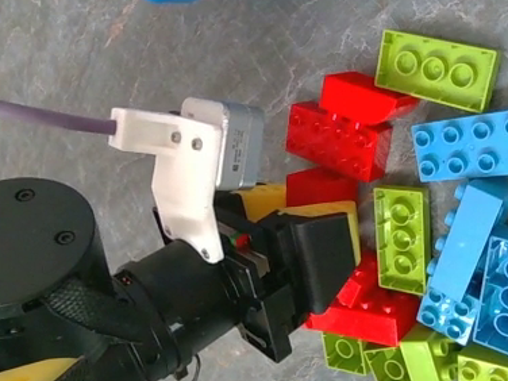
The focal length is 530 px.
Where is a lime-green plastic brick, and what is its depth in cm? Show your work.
Position in the image: (447, 73)
Endpoints: (431, 99), (442, 41)
Size in the image = √((442 - 431)² + (99 - 41)²) = 59 px
Real size ≈ 3.0 cm
Distance = focal length × real size / size in the image = 530 × 3.0 / 59 = 26.9 cm
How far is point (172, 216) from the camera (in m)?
0.261
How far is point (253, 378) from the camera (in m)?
0.448
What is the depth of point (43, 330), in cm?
17.6
